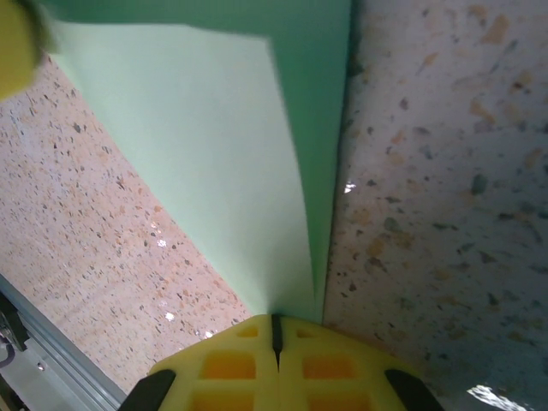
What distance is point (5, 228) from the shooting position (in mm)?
219

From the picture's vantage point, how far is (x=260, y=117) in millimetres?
66

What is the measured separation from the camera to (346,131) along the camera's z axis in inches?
2.31

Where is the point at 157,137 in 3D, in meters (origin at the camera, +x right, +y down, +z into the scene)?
(-0.031, -0.019, 0.087)

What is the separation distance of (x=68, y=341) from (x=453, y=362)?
0.282 meters

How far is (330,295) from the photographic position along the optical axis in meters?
0.078

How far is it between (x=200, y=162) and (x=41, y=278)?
0.678 ft

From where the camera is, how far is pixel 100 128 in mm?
104

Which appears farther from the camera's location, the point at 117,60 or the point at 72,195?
the point at 72,195

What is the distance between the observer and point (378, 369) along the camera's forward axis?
2.45 inches

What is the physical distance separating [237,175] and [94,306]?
15.1 centimetres

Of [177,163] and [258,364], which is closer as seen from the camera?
[258,364]

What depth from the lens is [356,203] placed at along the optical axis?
64mm

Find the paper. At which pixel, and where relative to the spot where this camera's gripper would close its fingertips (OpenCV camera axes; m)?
(214,154), offset (-0.015, -0.047, -0.016)

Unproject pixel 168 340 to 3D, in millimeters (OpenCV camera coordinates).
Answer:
(-46, 56, 143)

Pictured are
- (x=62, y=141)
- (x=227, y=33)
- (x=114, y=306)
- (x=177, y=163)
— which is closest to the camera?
(x=227, y=33)

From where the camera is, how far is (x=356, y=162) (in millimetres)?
60

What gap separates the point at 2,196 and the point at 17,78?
0.570 ft
